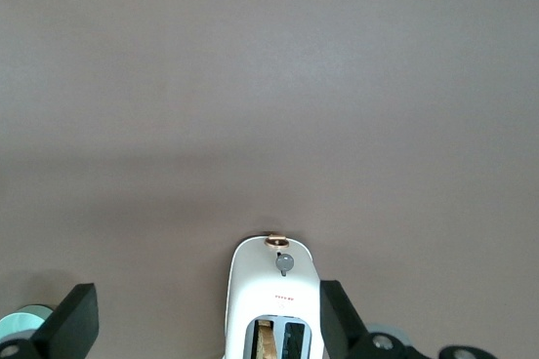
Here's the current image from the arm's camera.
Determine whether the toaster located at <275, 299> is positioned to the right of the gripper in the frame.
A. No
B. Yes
B.
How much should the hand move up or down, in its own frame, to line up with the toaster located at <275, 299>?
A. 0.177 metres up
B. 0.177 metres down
B.
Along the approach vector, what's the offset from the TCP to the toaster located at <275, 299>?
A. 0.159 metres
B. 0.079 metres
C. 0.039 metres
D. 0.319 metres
D.
